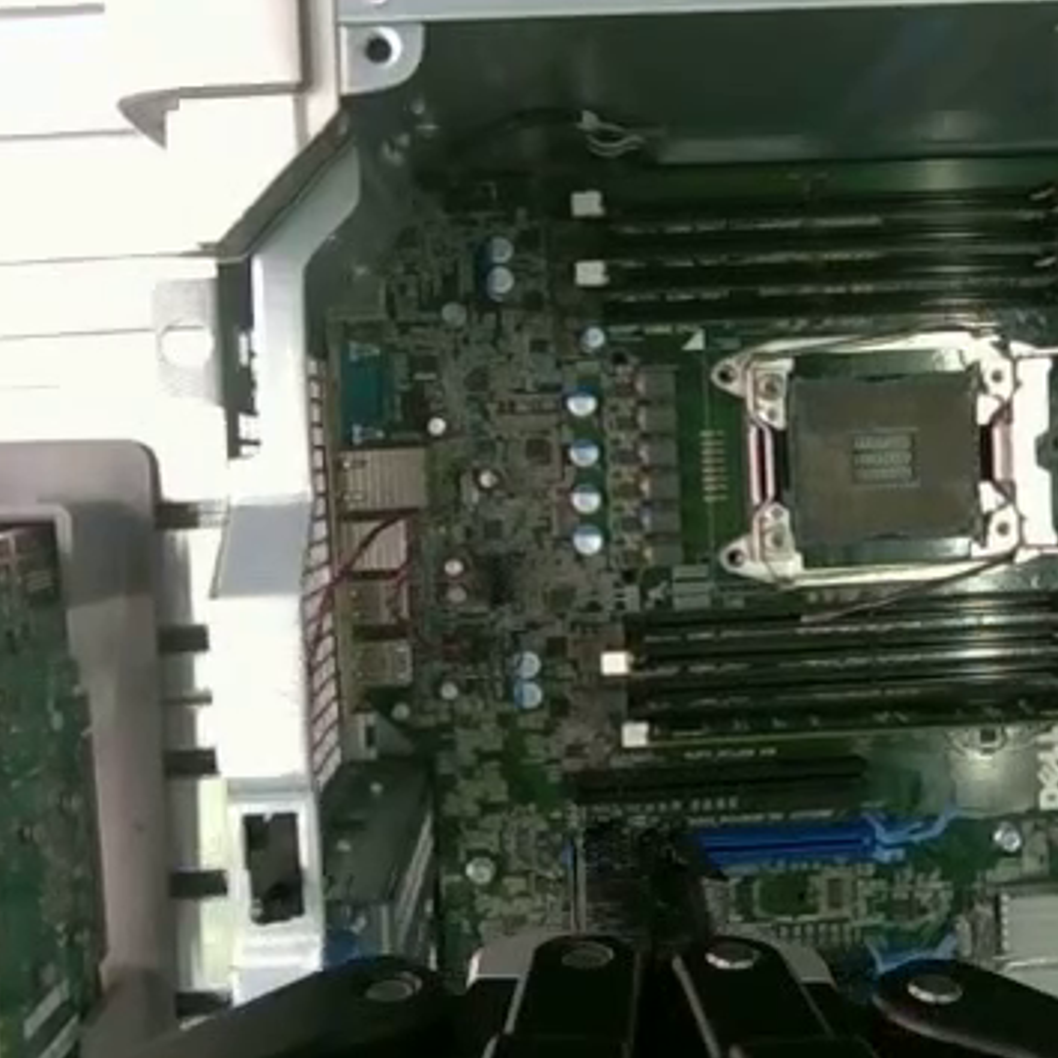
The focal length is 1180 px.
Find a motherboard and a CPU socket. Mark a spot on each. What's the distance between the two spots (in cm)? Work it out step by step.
Motherboard: at (841, 536), depth ≈ 36.1 cm
CPU socket: at (895, 470), depth ≈ 36.1 cm
Offset across the image ≈ 2.6 cm
Depth offset = 36.1 − 36.1 = 0.0 cm
Straight-line distance = √(offset across the image² + depth offset²) = √(2.6² + 0.0²) = 2.6 cm
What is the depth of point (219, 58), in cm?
20.5
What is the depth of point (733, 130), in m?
0.325
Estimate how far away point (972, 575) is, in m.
0.360
